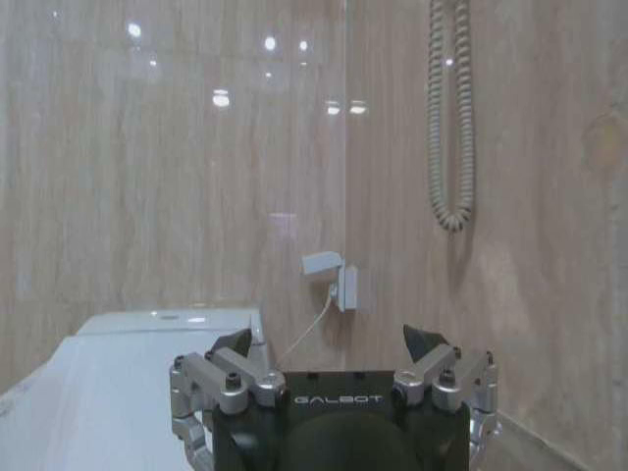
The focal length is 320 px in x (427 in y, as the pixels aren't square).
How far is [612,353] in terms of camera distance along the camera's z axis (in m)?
0.205

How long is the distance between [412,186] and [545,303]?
28.7cm

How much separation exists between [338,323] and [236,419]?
0.831 m

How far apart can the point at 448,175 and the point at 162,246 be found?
2.596 ft

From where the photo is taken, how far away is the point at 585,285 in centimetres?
22.3

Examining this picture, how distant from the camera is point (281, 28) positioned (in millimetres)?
1011

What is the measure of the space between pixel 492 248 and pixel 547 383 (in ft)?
0.348

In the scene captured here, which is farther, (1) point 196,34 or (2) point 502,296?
(1) point 196,34

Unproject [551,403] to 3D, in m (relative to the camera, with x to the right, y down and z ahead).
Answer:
(0.187, 0.094, 0.252)

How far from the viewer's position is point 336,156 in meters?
0.987

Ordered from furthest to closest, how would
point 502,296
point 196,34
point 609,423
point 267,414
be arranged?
point 196,34 > point 502,296 > point 609,423 > point 267,414

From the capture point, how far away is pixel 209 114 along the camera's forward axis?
3.161ft

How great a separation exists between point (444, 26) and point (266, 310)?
0.690m

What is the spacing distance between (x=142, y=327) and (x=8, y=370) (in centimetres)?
46.6

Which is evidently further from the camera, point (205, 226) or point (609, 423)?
point (205, 226)

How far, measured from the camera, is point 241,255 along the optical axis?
92.5cm

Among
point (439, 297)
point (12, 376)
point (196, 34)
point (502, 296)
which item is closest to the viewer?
point (502, 296)

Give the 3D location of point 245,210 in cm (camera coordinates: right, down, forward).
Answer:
(-21.6, -8.1, 94.2)

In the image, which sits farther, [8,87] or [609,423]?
[8,87]

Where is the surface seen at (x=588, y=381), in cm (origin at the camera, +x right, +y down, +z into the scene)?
(19.1, 7.1, 22.2)

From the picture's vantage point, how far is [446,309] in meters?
0.411

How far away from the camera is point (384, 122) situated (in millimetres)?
661

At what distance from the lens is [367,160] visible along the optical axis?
78.2cm
